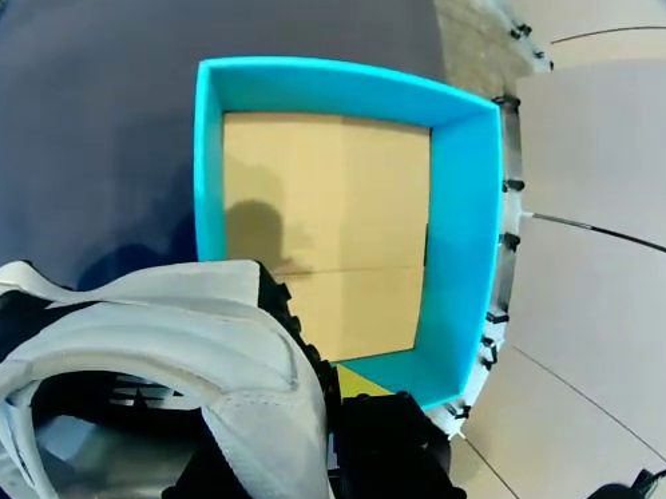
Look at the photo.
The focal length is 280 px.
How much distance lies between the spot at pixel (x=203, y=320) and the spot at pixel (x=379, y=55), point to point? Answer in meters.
0.412 m
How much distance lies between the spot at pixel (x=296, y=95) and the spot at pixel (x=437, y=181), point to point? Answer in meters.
0.224 m
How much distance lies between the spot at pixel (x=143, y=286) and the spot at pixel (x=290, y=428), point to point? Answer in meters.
0.087 m
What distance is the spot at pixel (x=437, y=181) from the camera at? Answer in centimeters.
37.1 cm
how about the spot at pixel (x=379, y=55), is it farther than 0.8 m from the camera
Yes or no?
no
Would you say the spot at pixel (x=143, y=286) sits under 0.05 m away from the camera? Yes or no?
no
